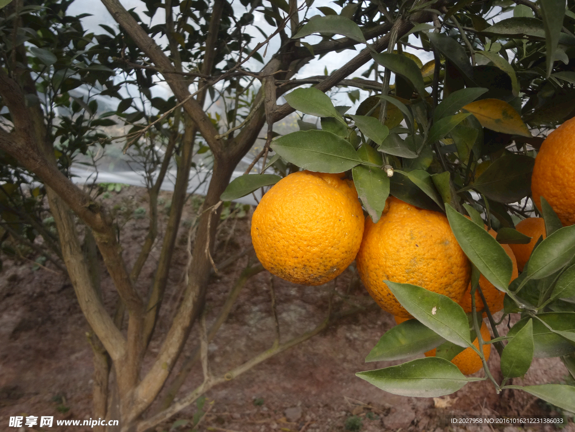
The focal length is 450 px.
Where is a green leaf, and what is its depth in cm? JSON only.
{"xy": [418, 378], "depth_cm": 28.0}
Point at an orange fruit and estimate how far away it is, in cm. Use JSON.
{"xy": [410, 255], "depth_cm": 30.9}
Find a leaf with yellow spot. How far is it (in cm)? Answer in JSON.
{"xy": [498, 116], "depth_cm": 33.4}
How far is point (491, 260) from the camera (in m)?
0.29
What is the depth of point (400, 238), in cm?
31.3
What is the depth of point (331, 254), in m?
0.32
